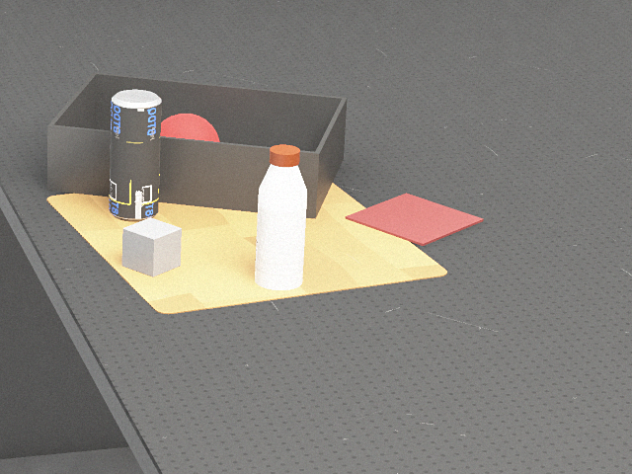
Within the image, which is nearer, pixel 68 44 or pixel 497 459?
pixel 497 459

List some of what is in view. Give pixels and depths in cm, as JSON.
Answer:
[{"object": "bottle", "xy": [280, 222], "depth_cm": 238.3}, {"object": "block", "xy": [151, 247], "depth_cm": 241.4}]

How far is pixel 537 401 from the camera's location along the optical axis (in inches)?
86.65

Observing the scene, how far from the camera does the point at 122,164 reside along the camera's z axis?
2.539 m

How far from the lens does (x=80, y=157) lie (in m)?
2.619

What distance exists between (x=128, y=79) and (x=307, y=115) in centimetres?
21.3

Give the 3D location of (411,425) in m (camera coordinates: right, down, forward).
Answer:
(0.085, 0.168, 2.141)

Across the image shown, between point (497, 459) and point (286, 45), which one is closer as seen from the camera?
point (497, 459)

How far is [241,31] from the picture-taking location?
3245 millimetres

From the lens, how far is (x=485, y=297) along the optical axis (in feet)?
7.949

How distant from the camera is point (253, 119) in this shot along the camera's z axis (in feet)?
9.120

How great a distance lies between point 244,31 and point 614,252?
857 mm

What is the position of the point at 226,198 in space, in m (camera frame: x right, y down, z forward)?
(-0.097, -0.041, 2.609)

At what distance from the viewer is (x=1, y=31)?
3.189m

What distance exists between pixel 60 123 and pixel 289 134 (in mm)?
284

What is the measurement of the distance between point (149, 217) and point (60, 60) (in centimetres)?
57.5

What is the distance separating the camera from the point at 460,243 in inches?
100.72

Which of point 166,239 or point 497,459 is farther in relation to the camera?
point 166,239
